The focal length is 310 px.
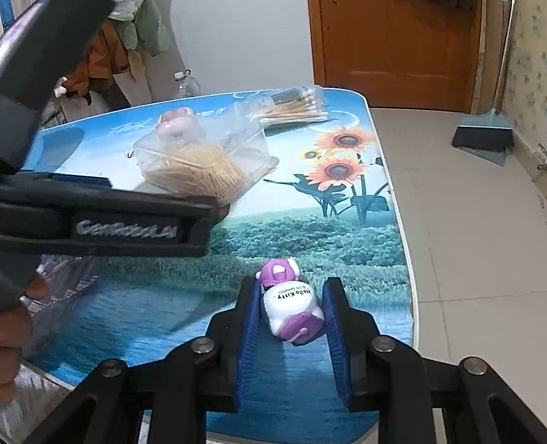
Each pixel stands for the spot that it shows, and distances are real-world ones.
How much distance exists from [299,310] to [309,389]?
31mm

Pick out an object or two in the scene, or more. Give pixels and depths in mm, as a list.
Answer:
- table [339, 233]: 162 mm
- little Hello Kitty bottle [292, 308]: 110 mm

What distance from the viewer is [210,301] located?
5.46 inches

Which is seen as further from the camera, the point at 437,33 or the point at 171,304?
the point at 437,33

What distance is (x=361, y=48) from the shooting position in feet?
4.339

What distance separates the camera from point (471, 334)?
618mm

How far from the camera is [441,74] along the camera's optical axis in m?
1.313

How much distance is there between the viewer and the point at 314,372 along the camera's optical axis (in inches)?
4.21

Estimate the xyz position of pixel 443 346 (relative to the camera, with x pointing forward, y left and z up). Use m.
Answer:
(0.620, -0.408, -0.311)

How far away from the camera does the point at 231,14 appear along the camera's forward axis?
4.288 ft

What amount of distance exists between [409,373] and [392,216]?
0.384 ft

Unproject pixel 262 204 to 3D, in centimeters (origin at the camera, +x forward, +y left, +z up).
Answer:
(18.9, 0.7, 1.0)

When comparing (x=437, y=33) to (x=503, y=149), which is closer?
(x=503, y=149)

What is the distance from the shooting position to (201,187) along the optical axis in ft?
0.623

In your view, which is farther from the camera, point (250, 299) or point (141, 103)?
point (141, 103)

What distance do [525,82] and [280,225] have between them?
4.778ft

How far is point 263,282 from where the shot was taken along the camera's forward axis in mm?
124

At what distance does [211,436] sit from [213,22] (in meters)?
1.708
